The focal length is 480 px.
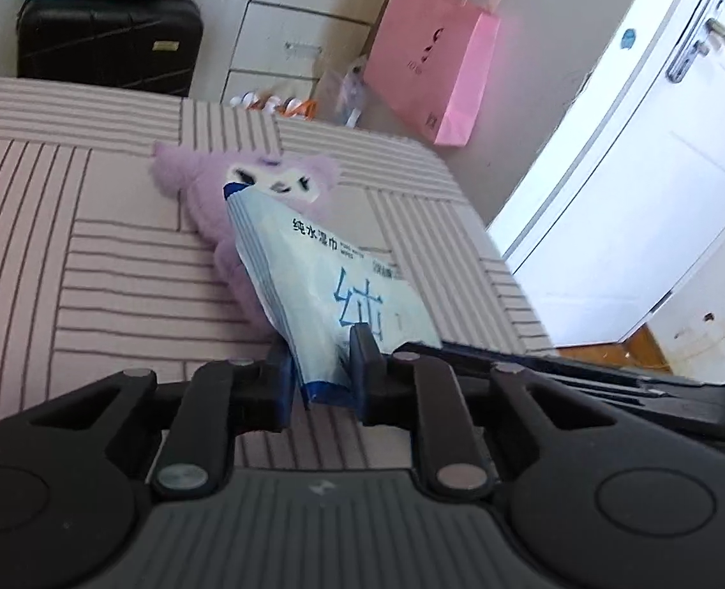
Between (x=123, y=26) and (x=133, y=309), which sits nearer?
(x=133, y=309)

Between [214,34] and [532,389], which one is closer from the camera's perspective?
[532,389]

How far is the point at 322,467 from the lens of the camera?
0.605ft

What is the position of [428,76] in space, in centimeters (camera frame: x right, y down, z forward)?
(13.1, -40.3, 82.3)

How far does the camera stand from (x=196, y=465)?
0.063 metres

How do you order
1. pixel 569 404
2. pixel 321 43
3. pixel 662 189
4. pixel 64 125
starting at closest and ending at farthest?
pixel 569 404
pixel 64 125
pixel 662 189
pixel 321 43

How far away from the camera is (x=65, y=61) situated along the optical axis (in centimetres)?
63.3

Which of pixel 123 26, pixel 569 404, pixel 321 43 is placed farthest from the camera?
pixel 321 43

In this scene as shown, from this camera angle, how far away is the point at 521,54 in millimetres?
719

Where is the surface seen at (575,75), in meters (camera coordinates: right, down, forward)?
(0.342, -0.326, 0.633)

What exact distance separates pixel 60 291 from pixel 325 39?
3.628ft

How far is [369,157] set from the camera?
0.354 m

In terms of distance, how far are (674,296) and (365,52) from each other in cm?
127.9

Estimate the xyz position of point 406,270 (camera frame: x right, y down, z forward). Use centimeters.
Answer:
(2.6, -1.4, 28.5)

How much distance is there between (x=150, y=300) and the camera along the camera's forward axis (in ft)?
0.645

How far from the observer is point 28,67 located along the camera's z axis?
0.605 m

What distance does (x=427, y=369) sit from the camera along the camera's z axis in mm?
111

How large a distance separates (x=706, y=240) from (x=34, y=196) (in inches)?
61.30

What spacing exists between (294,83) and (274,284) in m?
1.155

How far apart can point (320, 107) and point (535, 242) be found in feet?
2.145

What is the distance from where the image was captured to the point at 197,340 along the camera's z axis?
0.196 m

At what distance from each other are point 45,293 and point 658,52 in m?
0.847

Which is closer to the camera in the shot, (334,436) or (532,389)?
(532,389)
